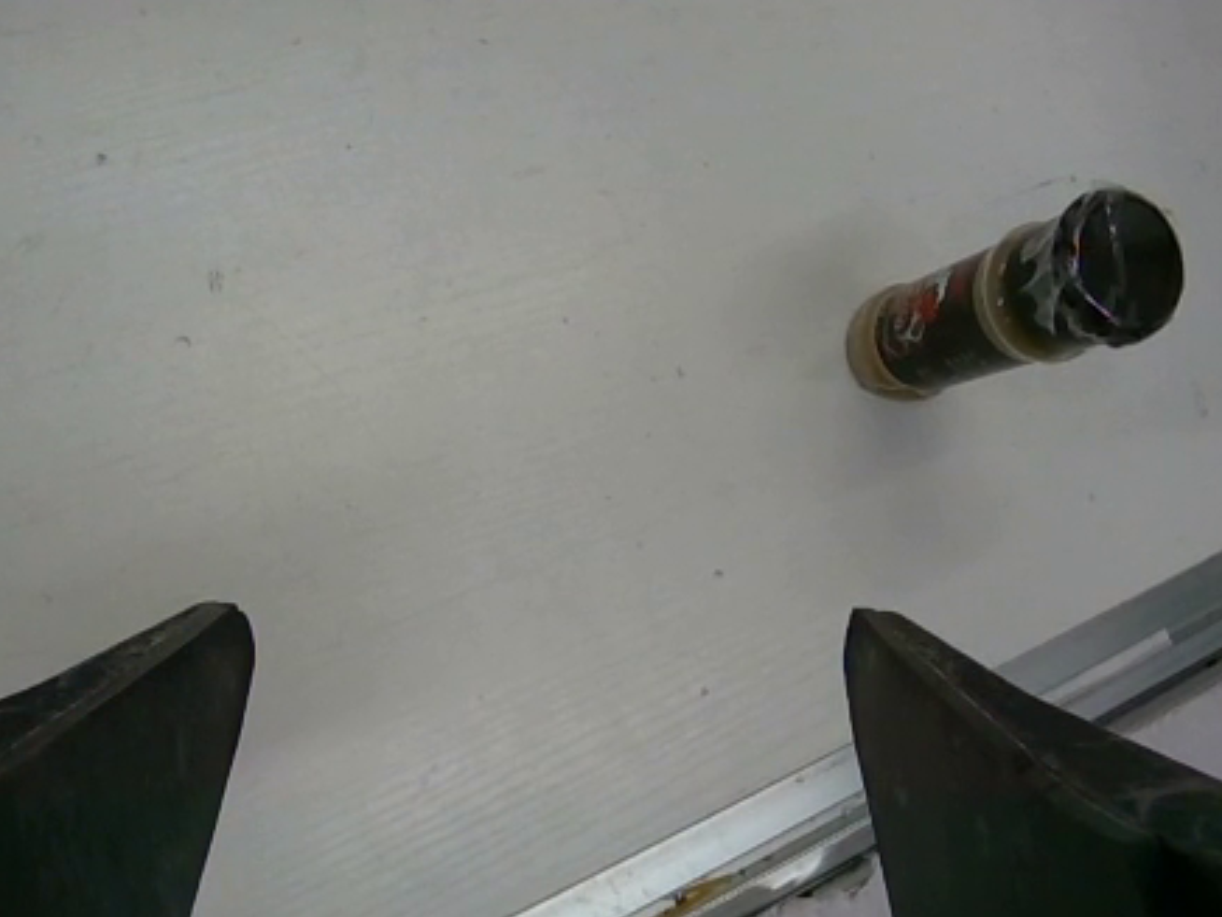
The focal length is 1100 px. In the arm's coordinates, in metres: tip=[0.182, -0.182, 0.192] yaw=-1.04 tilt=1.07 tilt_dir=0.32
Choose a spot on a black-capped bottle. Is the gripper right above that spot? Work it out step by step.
Black-capped bottle: pixel (1010, 307)
Spot straight below the gripper: (350, 651)
Gap right in the image: about 0.163 m
Gap up in the image: about 0.093 m
Image right, in the arm's axes = (cos(yaw), sin(yaw)) = (cos(-1.04), sin(-1.04)) = (0.506, -0.862)
Image up, in the arm's axes = (-sin(yaw), cos(yaw)) = (0.862, 0.506)
Move = gap right * image right + gap up * image up = 0.163 * (0.506, -0.862) + 0.093 * (0.862, 0.506) = (0.163, -0.093) m
Target = tip + move = (0.182, -0.182) + (0.163, -0.093) = (0.345, -0.275) m
Length of the move = sqrt(0.163^2 + (-0.093)^2) = 0.188 m
Lined up (within 0.02 m)? 0.188 >= 0.02, so no
